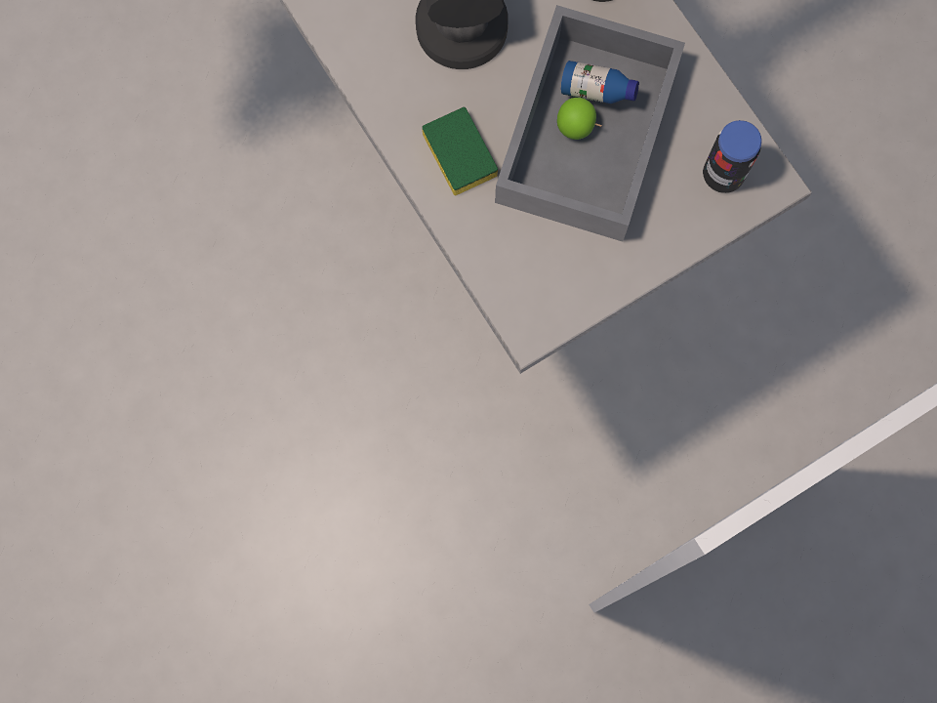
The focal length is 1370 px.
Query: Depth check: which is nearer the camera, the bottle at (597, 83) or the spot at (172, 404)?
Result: Pretty sure it's the bottle at (597, 83).
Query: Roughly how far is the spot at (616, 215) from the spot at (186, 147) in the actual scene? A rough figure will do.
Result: Looks like 1.4m.
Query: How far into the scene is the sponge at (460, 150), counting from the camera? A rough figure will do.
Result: Somewhere near 2.0m.
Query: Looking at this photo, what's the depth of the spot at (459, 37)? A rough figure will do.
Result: 2.1m, roughly.
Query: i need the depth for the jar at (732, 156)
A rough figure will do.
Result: It's 1.9m away.
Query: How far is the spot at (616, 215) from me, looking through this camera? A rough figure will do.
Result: Close to 2.0m.
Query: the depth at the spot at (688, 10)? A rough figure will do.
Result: Depth: 3.1m.
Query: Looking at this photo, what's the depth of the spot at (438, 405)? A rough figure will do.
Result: 2.9m from the camera.
